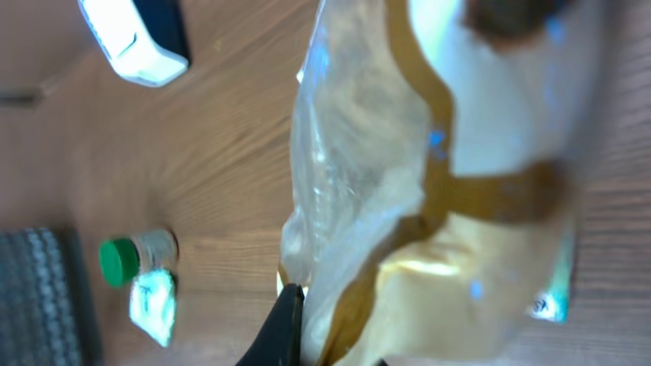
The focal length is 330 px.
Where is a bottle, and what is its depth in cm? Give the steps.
Location: (134, 254)
Edge pixels: (131, 234), (144, 273)
Span in pixels = √((144 − 131)² + (273 − 234)²) = 41 px
Physical span ≈ 5.8 cm
Depth = focal length × physical span / span in pixels = 330 × 5.8 / 41 = 46.7 cm
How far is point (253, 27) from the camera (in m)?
0.370
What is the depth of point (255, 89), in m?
0.379
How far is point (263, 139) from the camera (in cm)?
38.0
